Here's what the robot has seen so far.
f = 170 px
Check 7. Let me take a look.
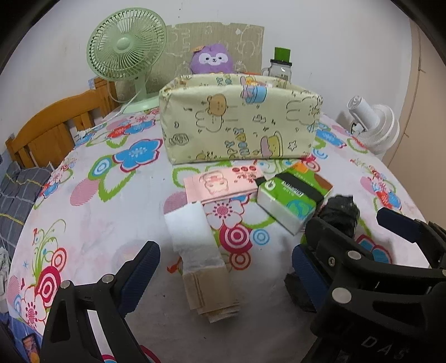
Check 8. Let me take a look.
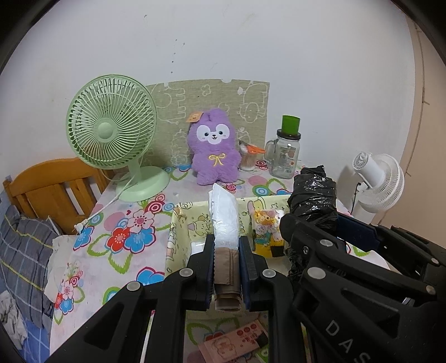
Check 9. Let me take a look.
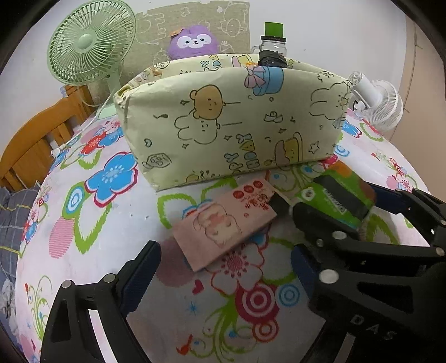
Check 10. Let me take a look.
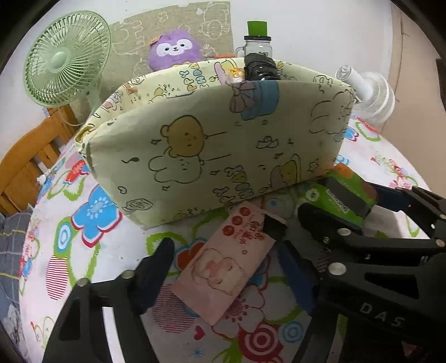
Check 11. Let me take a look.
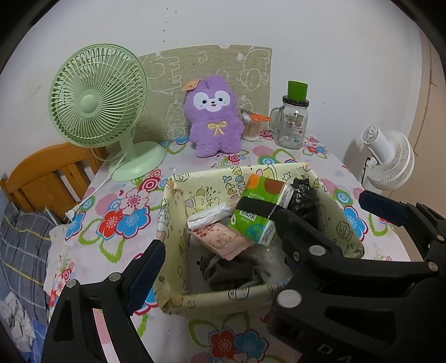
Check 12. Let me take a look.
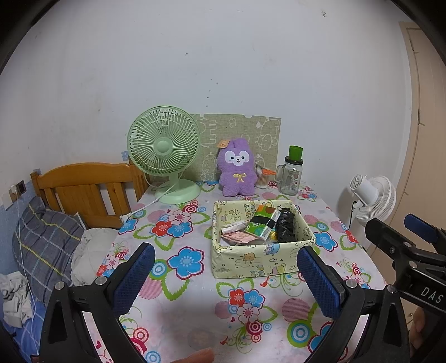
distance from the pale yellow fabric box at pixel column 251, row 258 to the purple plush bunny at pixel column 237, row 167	38 centimeters
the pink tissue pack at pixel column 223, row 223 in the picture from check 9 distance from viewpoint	12 centimeters
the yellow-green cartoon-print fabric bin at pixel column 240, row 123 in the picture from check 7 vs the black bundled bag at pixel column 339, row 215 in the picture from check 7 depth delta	7 centimeters
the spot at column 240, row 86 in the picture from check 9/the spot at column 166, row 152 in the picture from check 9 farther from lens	the spot at column 166, row 152 in the picture from check 9
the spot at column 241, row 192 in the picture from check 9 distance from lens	14 centimeters
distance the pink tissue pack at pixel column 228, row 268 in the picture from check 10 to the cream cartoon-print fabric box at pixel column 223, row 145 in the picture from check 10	8 centimeters
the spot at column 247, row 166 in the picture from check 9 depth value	15 centimeters
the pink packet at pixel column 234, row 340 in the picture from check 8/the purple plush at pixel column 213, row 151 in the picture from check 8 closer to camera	the pink packet
